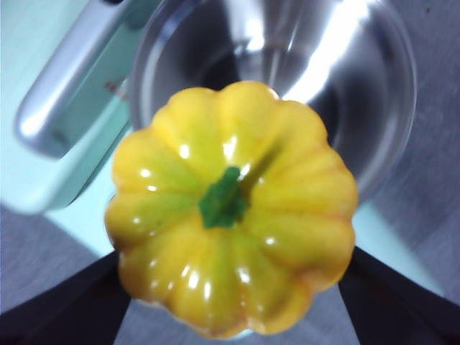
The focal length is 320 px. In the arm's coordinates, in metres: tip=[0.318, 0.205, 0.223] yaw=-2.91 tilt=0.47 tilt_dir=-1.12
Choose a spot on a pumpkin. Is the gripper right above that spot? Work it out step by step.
Pumpkin: at (231, 205)
Going straight down, the gripper lands at: (238, 249)
Error right in the picture ≈ 0.001 m
Error up in the picture ≈ 0.017 m
Picture right, in the arm's axes = (cos(yaw), sin(yaw)) = (cos(-2.91), sin(-2.91)) = (-0.973, -0.230)
Picture up, in the arm's axes = (-sin(yaw), cos(yaw)) = (0.230, -0.973)
Move = error right × picture right + error up × picture up = 0.001 × (-0.973, -0.230) + 0.017 × (0.230, -0.973) = (0.003, -0.017) m
Target = tip + move = (0.318, 0.205) + (0.003, -0.017) = (0.321, 0.188) m
Length of the move = √(0.003² + (-0.017)²) = 0.017 m
Lined up (within 0.02 m)? 0.017 < 0.02, so yes
